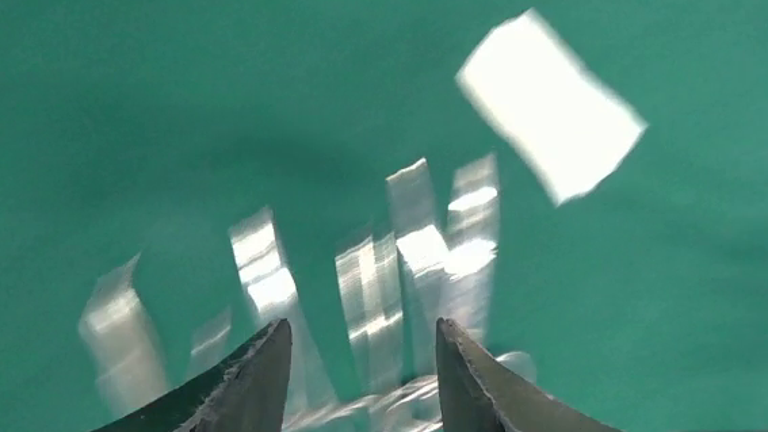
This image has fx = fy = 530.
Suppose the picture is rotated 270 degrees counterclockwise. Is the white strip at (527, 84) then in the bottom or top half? Bottom.
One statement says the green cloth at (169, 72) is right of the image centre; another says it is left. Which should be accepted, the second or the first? The second.
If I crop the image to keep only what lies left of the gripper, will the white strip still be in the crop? No.
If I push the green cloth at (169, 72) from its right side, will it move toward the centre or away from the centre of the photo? Away from the centre.
